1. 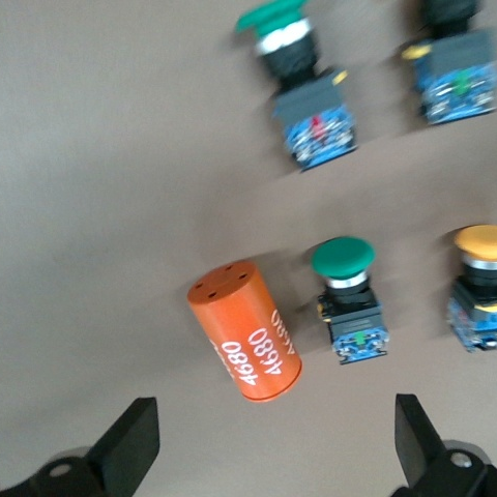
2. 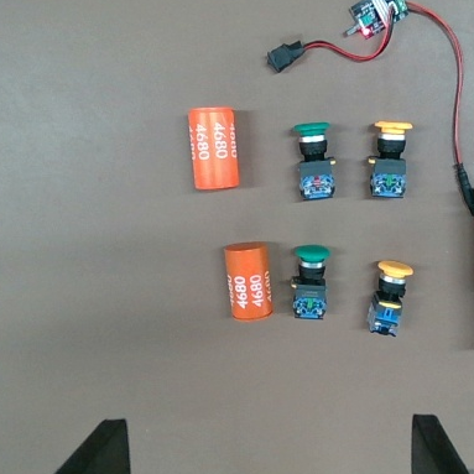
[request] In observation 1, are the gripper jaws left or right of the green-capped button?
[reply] left
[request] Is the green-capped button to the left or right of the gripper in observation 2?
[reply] right
